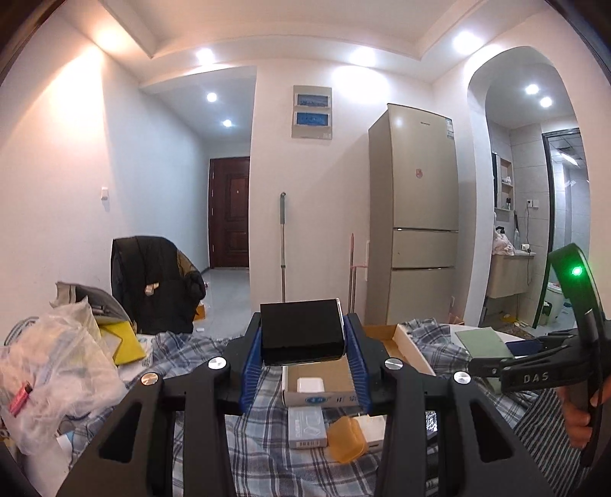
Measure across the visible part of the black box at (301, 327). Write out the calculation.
True size ~ 3.1 cm
Endpoints: (300, 301), (304, 364)
Size in pixels = sqrt((304 - 300)**2 + (364 - 301)**2) = 63 px
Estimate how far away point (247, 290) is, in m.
3.239
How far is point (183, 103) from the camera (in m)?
2.142
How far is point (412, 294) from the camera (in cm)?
142.0
